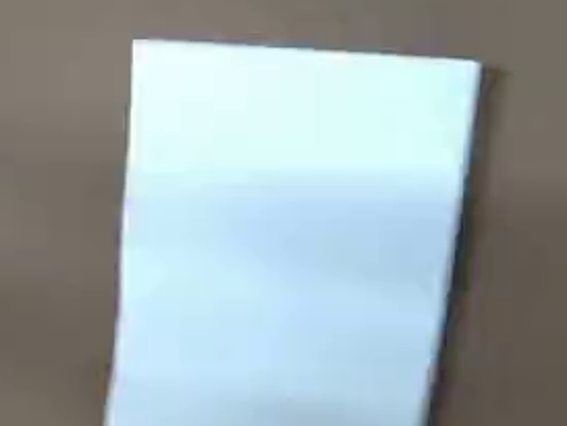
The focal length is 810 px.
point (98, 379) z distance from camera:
16.5 inches
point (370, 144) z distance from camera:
12.9 inches
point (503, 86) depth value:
11.9 inches
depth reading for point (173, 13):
15.1 inches
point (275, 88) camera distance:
13.9 inches
